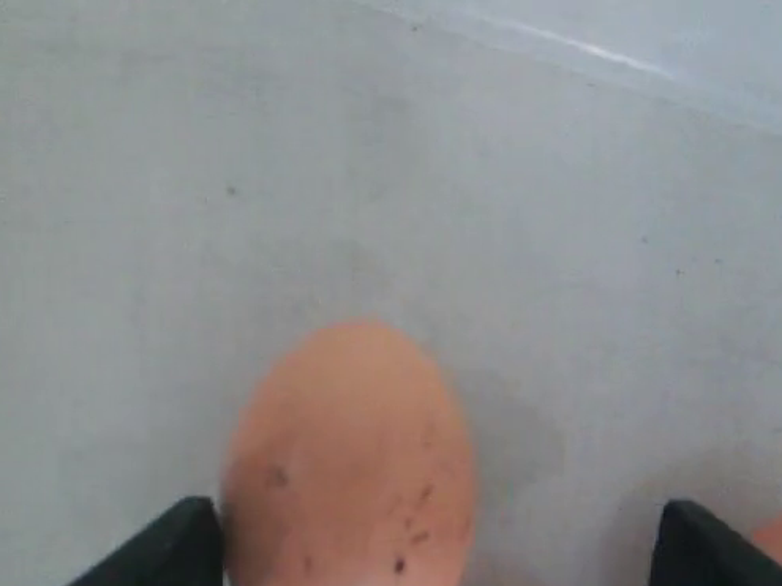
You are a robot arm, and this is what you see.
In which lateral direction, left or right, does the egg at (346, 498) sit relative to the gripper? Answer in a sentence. The lateral correction needed for the egg at (346, 498) is to the left.
